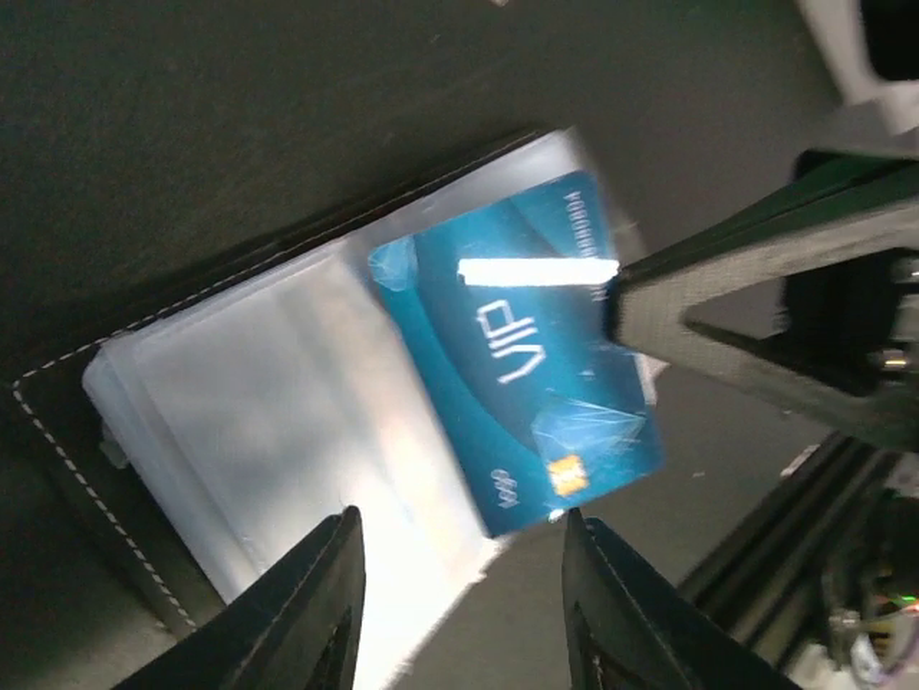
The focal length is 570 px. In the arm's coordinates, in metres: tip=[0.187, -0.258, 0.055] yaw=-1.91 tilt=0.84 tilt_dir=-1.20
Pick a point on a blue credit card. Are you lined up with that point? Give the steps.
Blue credit card: at (493, 293)
Going straight down, the gripper lands at: (353, 505)
Gap right in the image ≈ 0.024 m
Gap up in the image ≈ 0.048 m
Image right, in the arm's axes = (cos(yaw), sin(yaw)) = (cos(-1.91), sin(-1.91)) = (-0.333, -0.943)
Image up, in the arm's axes = (-sin(yaw), cos(yaw)) = (0.943, -0.333)
Move = gap right · image right + gap up · image up = 0.024 · (-0.333, -0.943) + 0.048 · (0.943, -0.333) = (0.037, -0.039) m
Goal = tip + move = (0.187, -0.258) + (0.037, -0.039) = (0.224, -0.297) m
Distance to move = √(0.037² + (-0.039)²) = 0.054 m
Lined up (within 0.02 m)? 0.054 ≥ 0.02, so no
